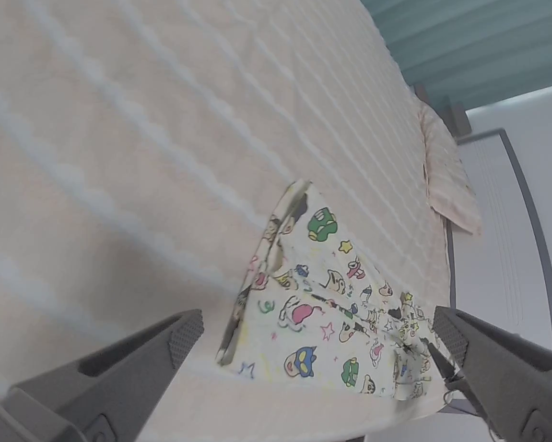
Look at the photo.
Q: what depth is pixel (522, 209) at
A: Approx. 81.7 centimetres.
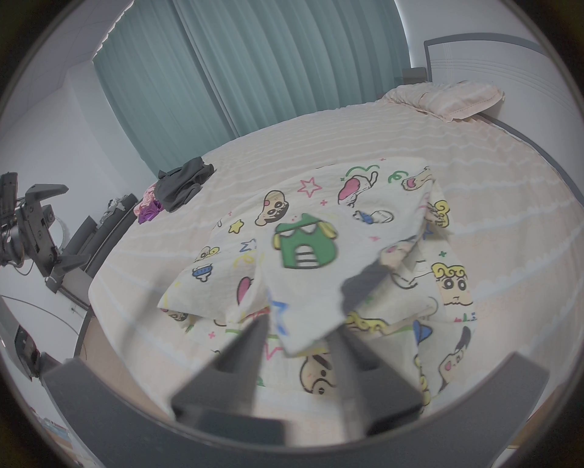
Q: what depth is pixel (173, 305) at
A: Approx. 11.1 centimetres.
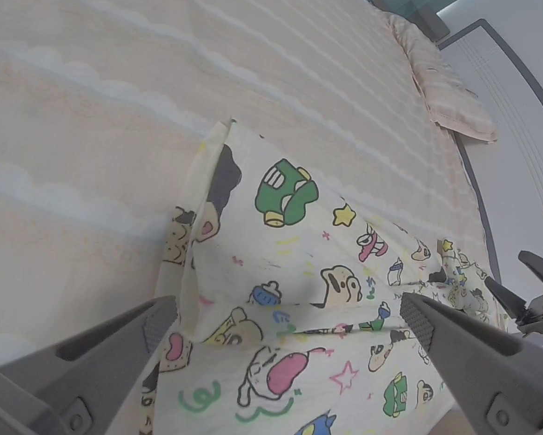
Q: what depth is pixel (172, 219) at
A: Approx. 13.5 centimetres.
